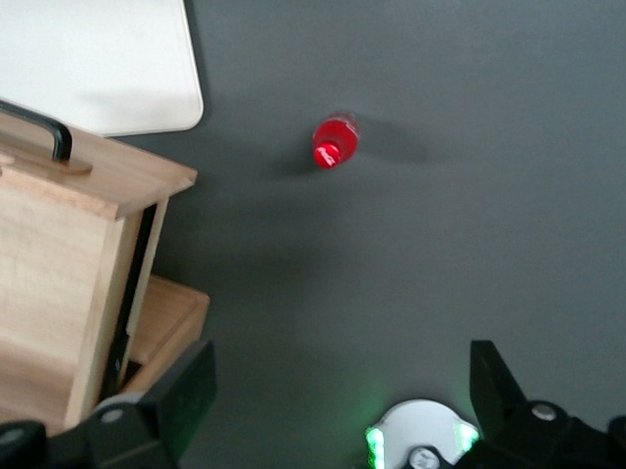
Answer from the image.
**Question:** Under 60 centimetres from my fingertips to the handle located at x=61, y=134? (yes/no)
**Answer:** Yes.

